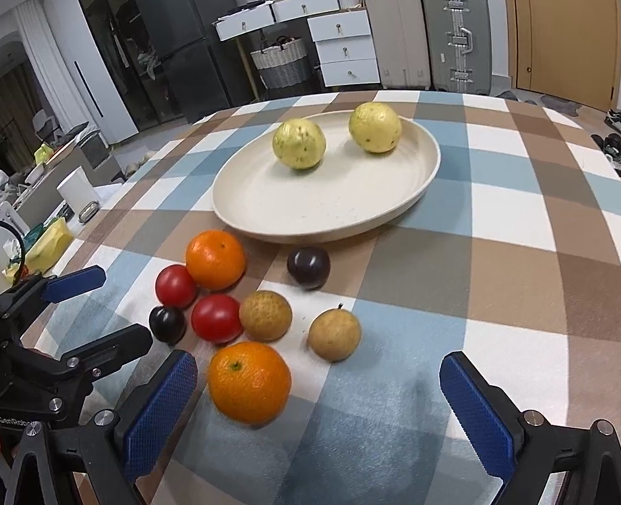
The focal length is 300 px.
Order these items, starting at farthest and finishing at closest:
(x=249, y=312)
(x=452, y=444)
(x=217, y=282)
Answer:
(x=217, y=282)
(x=249, y=312)
(x=452, y=444)

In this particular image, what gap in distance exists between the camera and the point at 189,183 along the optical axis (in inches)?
13.72

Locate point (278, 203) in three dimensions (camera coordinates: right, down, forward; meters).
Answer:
(-0.027, -0.042, 0.251)

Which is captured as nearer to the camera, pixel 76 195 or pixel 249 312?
pixel 249 312

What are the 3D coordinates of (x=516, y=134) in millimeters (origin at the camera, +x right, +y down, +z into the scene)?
(233, -139, 258)

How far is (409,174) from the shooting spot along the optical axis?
236 mm

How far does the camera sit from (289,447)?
12.2 centimetres

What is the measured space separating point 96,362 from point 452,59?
1.815 m

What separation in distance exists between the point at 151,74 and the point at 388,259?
2832 mm

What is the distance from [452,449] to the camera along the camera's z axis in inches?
3.99

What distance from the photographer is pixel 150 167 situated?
0.455 metres

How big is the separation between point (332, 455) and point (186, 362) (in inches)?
3.14

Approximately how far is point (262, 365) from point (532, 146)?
331 mm

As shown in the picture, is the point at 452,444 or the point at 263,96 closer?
the point at 452,444

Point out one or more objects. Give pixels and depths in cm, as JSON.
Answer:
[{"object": "cream plate", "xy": [257, 210], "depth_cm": 25.3}]

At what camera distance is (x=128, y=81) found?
210.2 centimetres

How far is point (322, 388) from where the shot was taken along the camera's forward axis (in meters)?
0.140

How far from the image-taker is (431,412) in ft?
0.382
